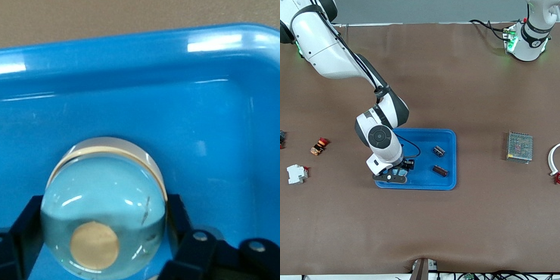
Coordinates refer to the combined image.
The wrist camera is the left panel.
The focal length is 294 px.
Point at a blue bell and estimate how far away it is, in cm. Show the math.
Pixel: (104, 212)
Edge pixels: (41, 208), (166, 208)
Apparent size = 166 - 41 = 125 px
Physical size ≈ 5.6 cm
Distance from the camera = focal length * physical size / apparent size = 294 * 5.6 / 125 = 13.2 cm
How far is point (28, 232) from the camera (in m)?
0.124
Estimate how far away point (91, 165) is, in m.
0.131
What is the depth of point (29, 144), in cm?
16.4
